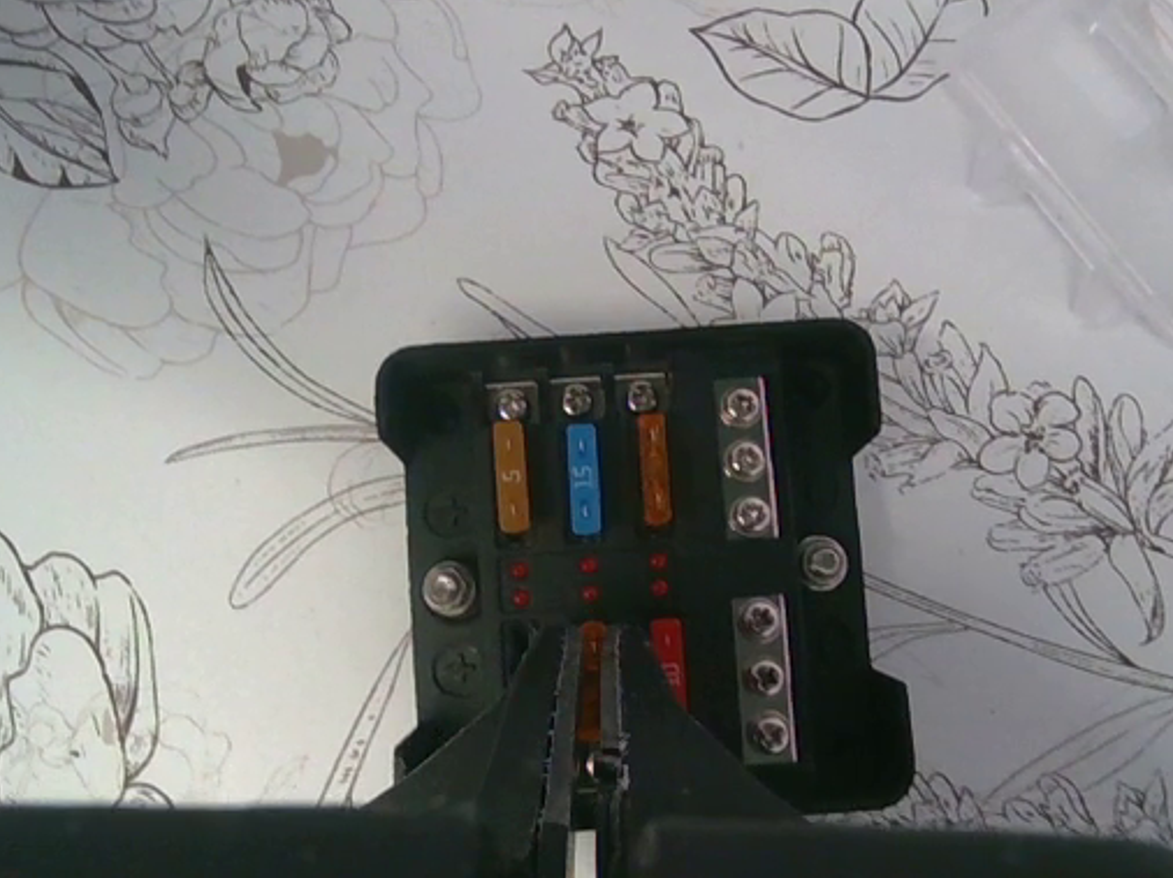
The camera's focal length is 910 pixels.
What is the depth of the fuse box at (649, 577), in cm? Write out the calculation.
Actual size ≈ 8.2 cm
Opposite edges: (412, 593), (863, 563)
Size in pixels = √((863 - 412)² + (593 - 563)²) = 452 px
Distance = focal length · actual size / size in pixels = 910 · 8.2 / 452 = 16.5 cm
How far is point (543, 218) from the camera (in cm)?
19.5
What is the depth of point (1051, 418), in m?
0.191
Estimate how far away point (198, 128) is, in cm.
19.8
